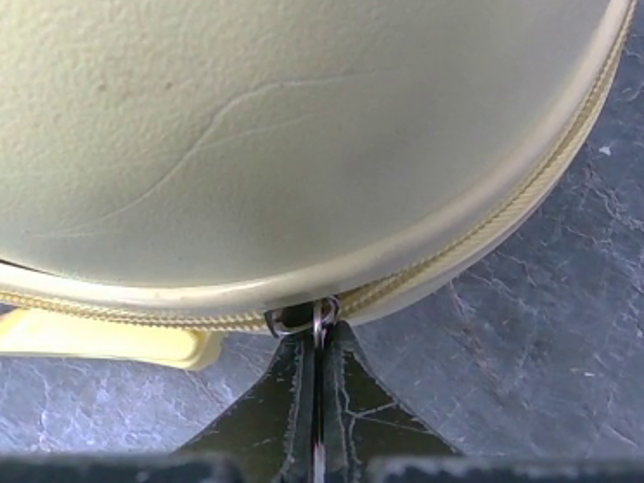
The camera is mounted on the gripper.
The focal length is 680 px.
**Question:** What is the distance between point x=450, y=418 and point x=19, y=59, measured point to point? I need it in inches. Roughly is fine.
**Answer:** ~8 inches

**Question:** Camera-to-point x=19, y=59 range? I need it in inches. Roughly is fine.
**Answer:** ~3 inches

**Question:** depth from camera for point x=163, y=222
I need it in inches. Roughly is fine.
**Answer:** ~4 inches

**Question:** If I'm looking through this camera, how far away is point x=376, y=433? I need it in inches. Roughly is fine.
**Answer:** ~3 inches

